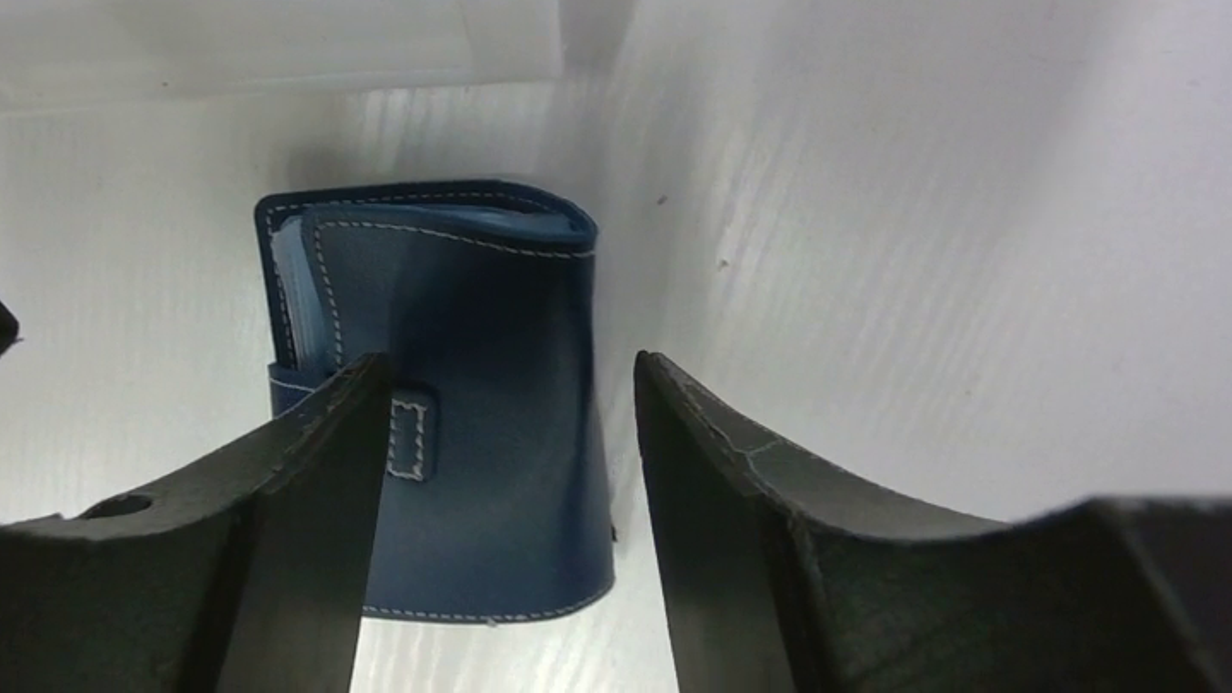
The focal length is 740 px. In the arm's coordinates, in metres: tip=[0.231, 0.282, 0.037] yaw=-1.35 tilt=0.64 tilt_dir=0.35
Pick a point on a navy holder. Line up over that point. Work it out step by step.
Navy holder: pixel (423, 272)
Going straight down, the gripper lands at: (510, 368)
Gap right in the image ≈ -0.016 m
Gap up in the image ≈ 0.020 m
Image right, in the arm's axes = (cos(yaw), sin(yaw)) = (cos(-1.35), sin(-1.35)) = (0.219, -0.976)
Image up, in the arm's axes = (-sin(yaw), cos(yaw)) = (0.976, 0.219)
Move = gap right × image right + gap up × image up = -0.016 × (0.219, -0.976) + 0.020 × (0.976, 0.219) = (0.016, 0.020) m
Target = tip + move = (0.231, 0.282) + (0.016, 0.020) = (0.247, 0.302) m
Distance to move = √(0.016² + 0.020²) = 0.026 m
Lined up to begin with (within 0.02 m)? 0.026 ≥ 0.02, so no
